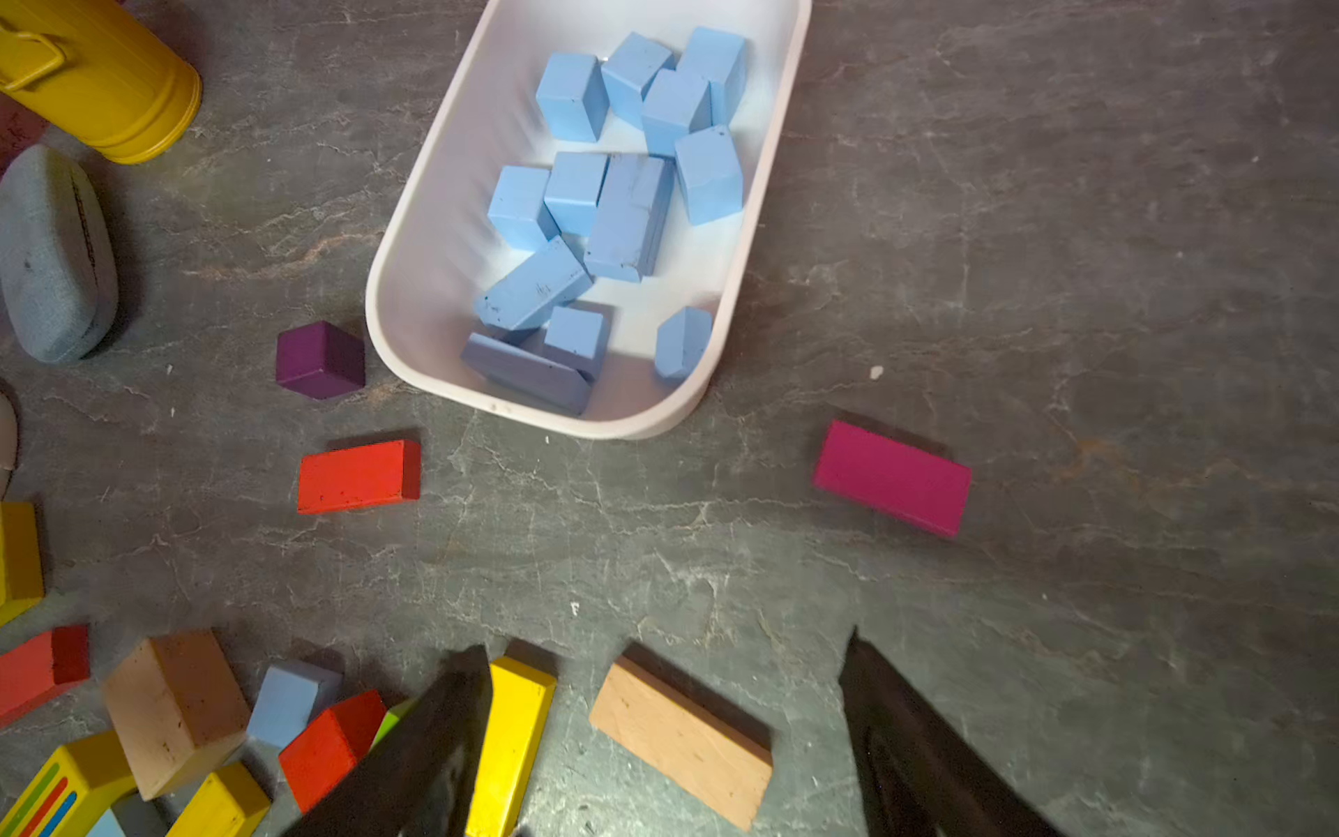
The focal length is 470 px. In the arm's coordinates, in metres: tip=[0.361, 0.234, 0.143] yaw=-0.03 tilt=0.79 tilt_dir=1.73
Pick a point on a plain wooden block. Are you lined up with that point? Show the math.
Plain wooden block: at (667, 730)
Going straight down, the gripper lands at: (714, 618)
Offset right in the image ≈ -0.020 m
Offset up in the image ≈ -0.040 m
Image right, in the arm's axes = (cos(yaw), sin(yaw)) = (cos(-0.03), sin(-0.03)) = (1.000, -0.030)
Image up, in the arm's axes = (-sin(yaw), cos(yaw)) = (0.030, 1.000)
Move = offset right × image right + offset up × image up = -0.020 × (1.000, -0.030) + (-0.040) × (0.030, 1.000) = (-0.021, -0.039) m
New position = tip + move = (0.361, 0.234) + (-0.021, -0.039) = (0.340, 0.195) m
Distance to move = √((-0.021)² + (-0.039)²) = 0.044 m
Lined up (within 0.02 m)? 0.044 ≥ 0.02, so no
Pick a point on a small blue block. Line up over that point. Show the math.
Small blue block: at (574, 100)
Going straight down, the gripper lands at: (714, 618)
Offset right in the image ≈ -0.068 m
Offset up in the image ≈ 0.254 m
Image right, in the arm's axes = (cos(yaw), sin(yaw)) = (cos(-0.03), sin(-0.03)) = (1.000, -0.030)
Image up, in the arm's axes = (-sin(yaw), cos(yaw)) = (0.030, 1.000)
Move = offset right × image right + offset up × image up = -0.068 × (1.000, -0.030) + 0.254 × (0.030, 1.000) = (-0.060, 0.256) m
New position = tip + move = (0.361, 0.234) + (-0.060, 0.256) = (0.301, 0.490) m
Distance to move = √((-0.060)² + 0.256²) = 0.263 m
Already lined up (within 0.02 m)? 0.263 ≥ 0.02, so no
